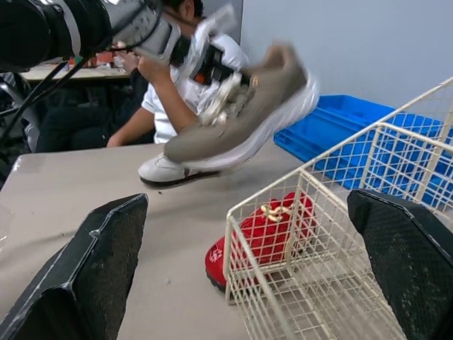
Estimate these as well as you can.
Prompt: If y increases upward from the bottom of the image, is the y of the large shoe located at [241, 118] minus the y of the red shoe located at [263, 221] negative or positive?
Response: positive

Prompt: In a horizontally flipped copy of this photo, which side of the white shoe located at [159, 171] would the large shoe located at [241, 118] be on: left or right?
Response: left

